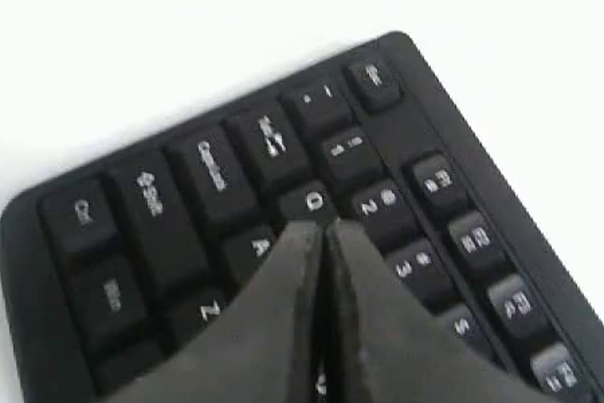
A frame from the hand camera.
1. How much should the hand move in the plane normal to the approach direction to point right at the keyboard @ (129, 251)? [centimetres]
Shift 5.1 centimetres left and 2.4 centimetres down.
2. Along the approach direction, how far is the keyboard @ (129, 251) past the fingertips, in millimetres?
57 millimetres in the pointing direction.
